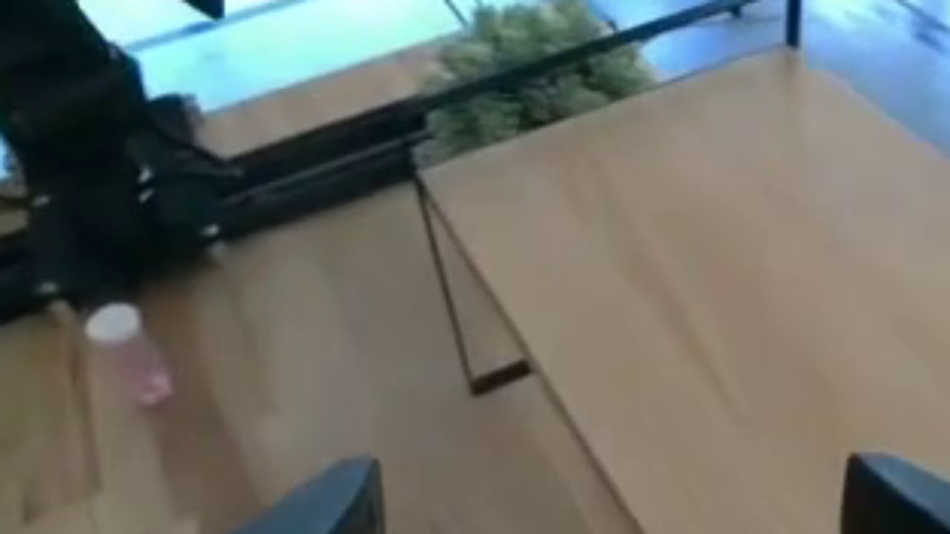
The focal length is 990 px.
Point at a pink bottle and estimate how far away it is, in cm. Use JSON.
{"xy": [113, 326], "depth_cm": 53.3}
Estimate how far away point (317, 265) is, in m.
0.637
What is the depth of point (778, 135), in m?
0.428
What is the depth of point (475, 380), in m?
0.545
